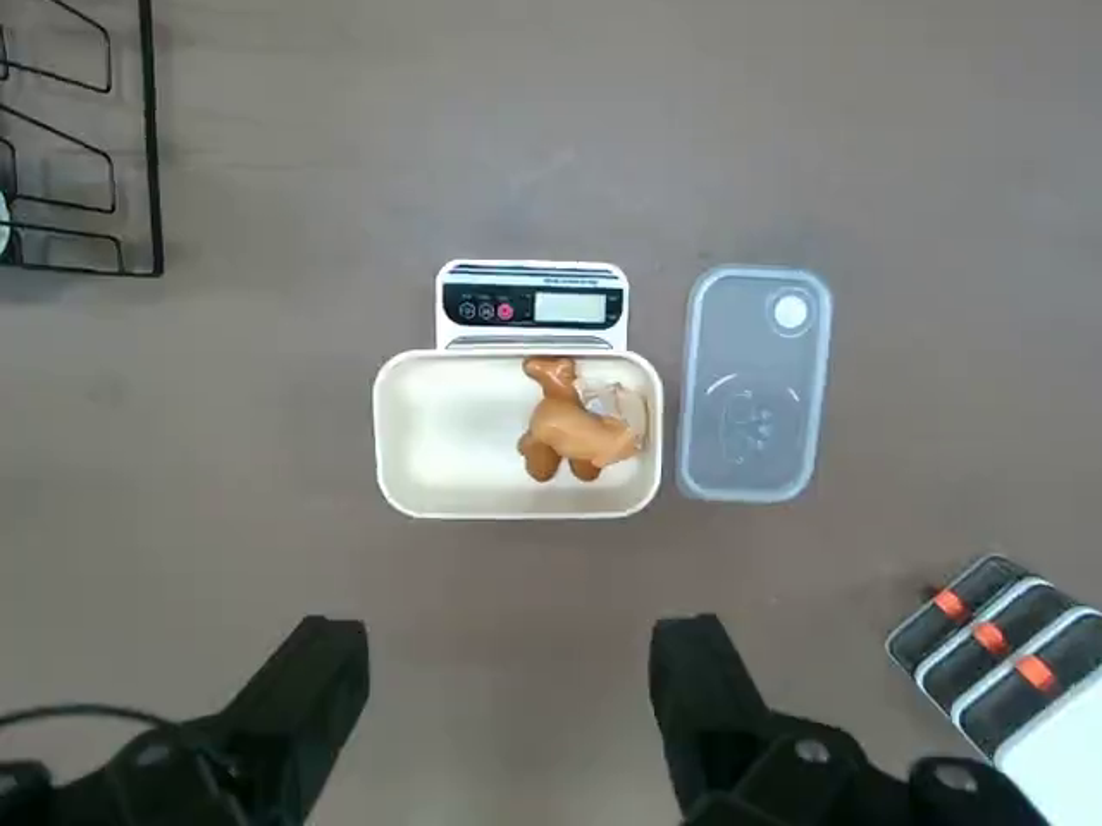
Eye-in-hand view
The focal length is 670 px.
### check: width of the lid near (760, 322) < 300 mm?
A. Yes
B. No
A.

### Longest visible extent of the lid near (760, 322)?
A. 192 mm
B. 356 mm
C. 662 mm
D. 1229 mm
A.

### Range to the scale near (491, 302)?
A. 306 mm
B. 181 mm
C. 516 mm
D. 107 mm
C.

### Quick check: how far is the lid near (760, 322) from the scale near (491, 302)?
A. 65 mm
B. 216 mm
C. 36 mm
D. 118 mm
B.

